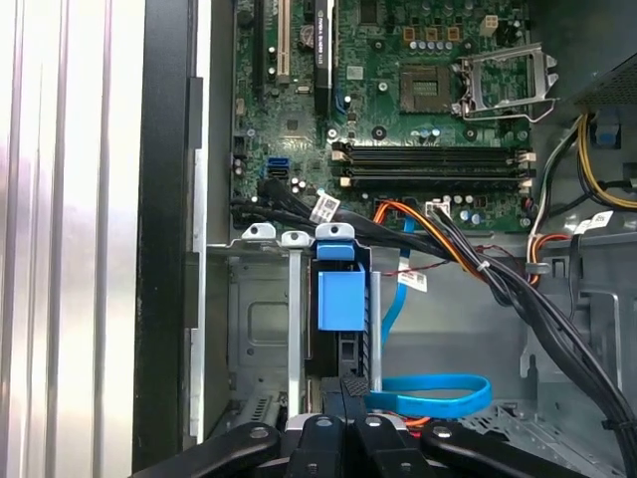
What's the camera depth reading for the spot at pixel (496, 148), in millimeters?
Answer:
~314 millimetres
Estimate how far from the lens the spot at pixel (214, 186) is. (in millimeters)
Answer:
~250 millimetres
Please report the distance between the lens and the spot at pixel (528, 87). (in millimeters)
Answer:
~318 millimetres
If I drew a straight line from the spot at pixel (324, 351) to the spot at pixel (214, 186), how long would it be, in millimeters?
Answer:
~130 millimetres
Taking depth into account, what's the distance between the spot at pixel (616, 67) and the spot at pixel (528, 87), in millimeters?
Answer:
~80 millimetres
Tell me whether the spot at pixel (61, 231) is closer to the camera than the spot at pixel (623, 83).
Answer:
No
What is the direct line distance between the spot at pixel (61, 231) and the spot at pixel (496, 148), in millimeters?
Answer:
~370 millimetres
i need the depth for the spot at pixel (616, 67)
(in millimeters)
Answer:
~241 millimetres
